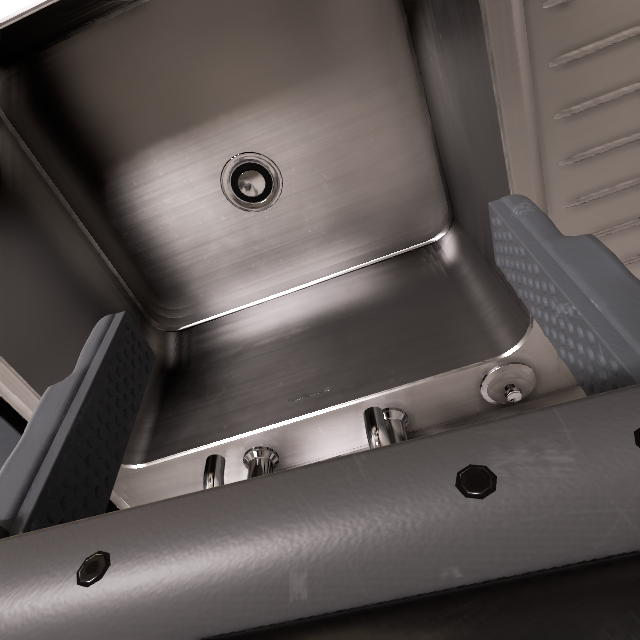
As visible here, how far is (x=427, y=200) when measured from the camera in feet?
2.580

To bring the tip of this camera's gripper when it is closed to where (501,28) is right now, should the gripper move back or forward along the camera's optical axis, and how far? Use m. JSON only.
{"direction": "forward", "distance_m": 0.249}

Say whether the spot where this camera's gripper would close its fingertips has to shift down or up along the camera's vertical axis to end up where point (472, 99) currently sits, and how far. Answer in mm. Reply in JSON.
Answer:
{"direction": "up", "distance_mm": 205}

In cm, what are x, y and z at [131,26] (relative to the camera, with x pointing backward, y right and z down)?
(-63.2, -23.3, -36.2)

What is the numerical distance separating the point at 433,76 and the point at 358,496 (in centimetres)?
65.2

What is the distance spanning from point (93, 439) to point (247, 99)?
655 mm

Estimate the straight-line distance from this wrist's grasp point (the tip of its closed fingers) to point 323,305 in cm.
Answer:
65.4

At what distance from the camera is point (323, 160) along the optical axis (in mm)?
742

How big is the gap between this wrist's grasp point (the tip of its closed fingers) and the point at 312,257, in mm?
686

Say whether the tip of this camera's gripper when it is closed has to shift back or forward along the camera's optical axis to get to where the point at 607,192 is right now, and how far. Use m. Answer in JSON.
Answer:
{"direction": "forward", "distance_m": 0.339}

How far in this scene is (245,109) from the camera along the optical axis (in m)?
0.696

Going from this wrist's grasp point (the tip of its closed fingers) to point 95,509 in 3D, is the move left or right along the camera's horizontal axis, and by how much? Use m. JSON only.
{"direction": "left", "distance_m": 0.048}

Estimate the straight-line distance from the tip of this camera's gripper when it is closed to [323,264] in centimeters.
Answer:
69.3

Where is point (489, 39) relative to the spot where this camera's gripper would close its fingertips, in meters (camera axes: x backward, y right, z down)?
(-0.254, 0.138, -0.213)

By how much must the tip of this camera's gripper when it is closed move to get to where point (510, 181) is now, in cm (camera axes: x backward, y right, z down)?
(-32.6, 18.2, -11.9)

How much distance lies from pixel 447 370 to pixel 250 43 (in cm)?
47.9

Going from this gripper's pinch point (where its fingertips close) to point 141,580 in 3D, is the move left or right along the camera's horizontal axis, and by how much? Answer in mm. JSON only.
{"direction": "left", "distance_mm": 19}

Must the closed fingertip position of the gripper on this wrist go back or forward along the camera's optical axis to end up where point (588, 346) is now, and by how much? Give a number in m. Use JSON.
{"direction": "back", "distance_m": 0.058}

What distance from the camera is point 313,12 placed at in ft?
2.079

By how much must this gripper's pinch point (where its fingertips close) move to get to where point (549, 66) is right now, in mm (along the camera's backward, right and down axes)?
(-273, 195, -201)
